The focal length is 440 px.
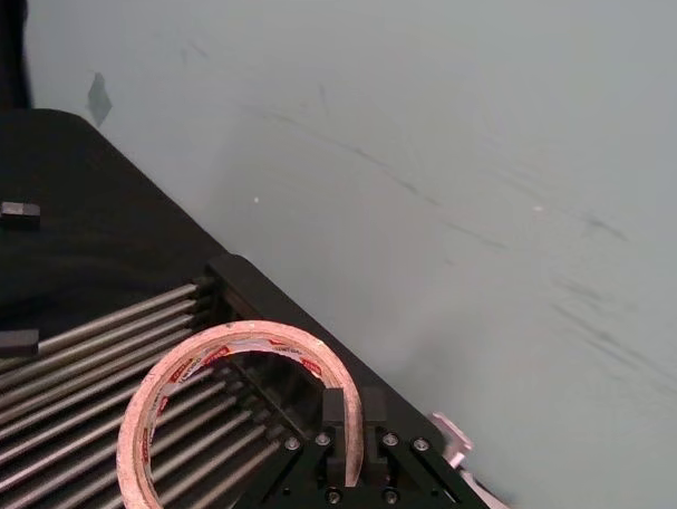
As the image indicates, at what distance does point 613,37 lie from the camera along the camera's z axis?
9.22 inches

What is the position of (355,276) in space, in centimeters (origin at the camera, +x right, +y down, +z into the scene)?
(1.5, 2.0, 40.0)

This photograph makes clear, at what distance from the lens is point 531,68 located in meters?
0.264

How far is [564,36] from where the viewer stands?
9.78 inches

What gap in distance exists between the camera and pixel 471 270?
32.3 centimetres

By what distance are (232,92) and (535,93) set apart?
297mm

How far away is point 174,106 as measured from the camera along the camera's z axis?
518mm

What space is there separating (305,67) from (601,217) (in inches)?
10.18

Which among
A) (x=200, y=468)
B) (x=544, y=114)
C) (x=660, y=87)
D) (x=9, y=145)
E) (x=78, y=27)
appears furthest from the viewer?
(x=78, y=27)

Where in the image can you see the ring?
(237, 420)

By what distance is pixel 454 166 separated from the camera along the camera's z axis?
31.1 cm

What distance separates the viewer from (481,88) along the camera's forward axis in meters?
0.286

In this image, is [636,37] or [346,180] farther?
[346,180]

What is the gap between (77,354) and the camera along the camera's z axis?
0.278 m

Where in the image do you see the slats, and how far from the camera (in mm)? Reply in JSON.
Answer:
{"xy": [113, 376], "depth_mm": 319}

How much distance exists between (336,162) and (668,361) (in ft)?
0.894

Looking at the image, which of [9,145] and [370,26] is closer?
[370,26]

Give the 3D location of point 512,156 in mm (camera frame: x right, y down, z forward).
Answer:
(112, -63, 283)

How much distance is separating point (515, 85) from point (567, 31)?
0.037 meters
